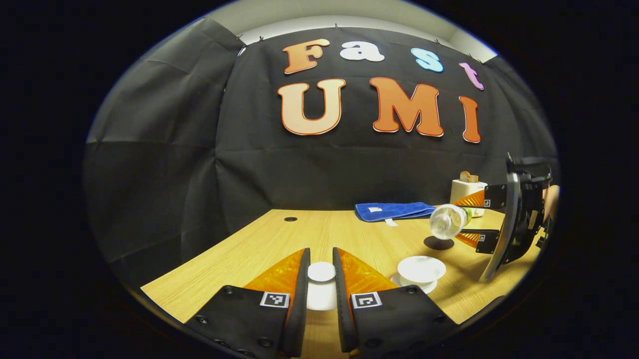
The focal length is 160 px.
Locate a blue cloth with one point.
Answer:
(394,210)

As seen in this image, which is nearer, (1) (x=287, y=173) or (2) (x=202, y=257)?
(2) (x=202, y=257)

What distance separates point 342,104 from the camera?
631 mm

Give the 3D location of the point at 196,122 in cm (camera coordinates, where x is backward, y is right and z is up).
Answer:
(-48.3, -51.9, 29.2)

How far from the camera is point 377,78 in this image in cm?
56.3

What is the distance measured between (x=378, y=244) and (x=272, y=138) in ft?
2.164

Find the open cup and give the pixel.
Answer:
(421, 269)

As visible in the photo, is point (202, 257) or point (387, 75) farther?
point (387, 75)

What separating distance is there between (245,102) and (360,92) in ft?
1.850

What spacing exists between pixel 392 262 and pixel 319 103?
0.731 meters

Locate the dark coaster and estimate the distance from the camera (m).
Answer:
(438,243), 0.340 m

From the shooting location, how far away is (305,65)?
0.603 metres

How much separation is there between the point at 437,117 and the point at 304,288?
0.878m

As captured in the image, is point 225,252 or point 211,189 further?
point 211,189

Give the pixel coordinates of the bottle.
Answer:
[448,221]

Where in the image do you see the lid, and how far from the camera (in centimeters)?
(321,272), 10.2 centimeters

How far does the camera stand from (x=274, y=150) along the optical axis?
720 mm

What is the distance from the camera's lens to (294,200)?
0.775 meters

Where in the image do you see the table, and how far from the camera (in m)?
(259, 249), 0.378 m

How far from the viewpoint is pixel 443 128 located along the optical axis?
568 millimetres

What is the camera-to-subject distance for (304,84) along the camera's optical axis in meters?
0.628

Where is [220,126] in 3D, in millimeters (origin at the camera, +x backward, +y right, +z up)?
(-629, -480, 311)

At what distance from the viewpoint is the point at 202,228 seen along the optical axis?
53.4 cm
